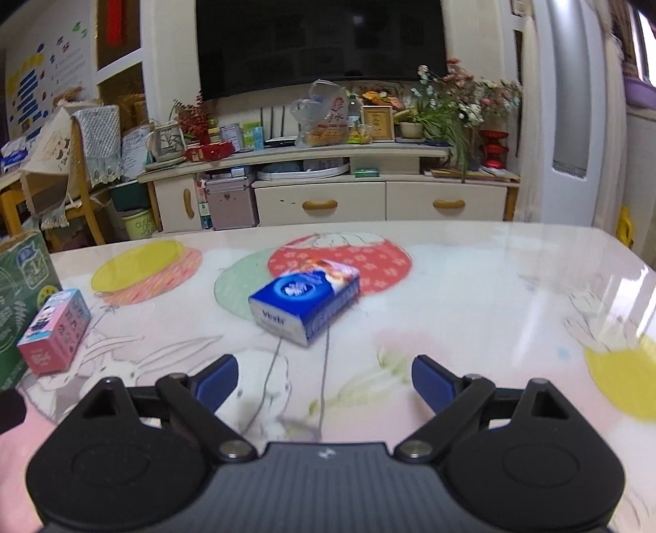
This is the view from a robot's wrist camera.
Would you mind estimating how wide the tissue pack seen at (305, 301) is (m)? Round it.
0.04
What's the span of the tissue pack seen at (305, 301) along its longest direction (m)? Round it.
0.07
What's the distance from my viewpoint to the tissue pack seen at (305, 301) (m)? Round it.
0.18
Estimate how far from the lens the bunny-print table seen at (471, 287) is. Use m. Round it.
0.22
